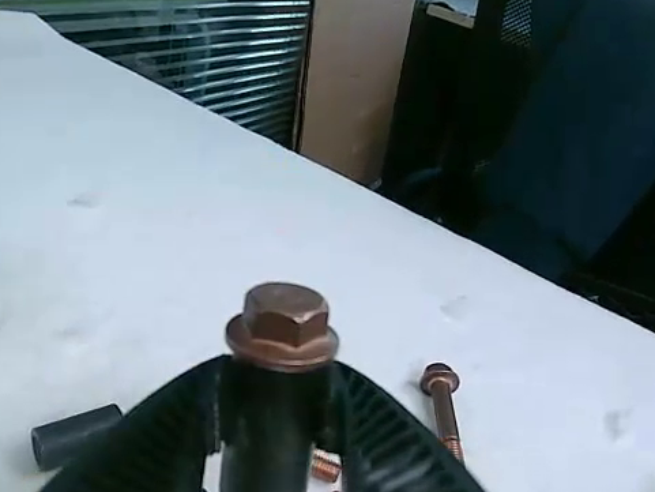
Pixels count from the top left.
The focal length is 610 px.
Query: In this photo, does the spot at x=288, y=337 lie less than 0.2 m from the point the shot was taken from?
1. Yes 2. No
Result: 1
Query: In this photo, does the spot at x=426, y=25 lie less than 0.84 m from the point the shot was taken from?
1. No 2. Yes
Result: 1
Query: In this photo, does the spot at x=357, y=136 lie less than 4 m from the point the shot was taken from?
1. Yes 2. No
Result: 1
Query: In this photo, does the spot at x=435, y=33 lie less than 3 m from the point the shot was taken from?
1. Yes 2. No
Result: 1
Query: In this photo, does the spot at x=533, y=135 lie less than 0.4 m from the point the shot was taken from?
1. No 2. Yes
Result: 1
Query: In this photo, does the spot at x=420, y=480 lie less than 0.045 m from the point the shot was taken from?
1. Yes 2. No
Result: 2
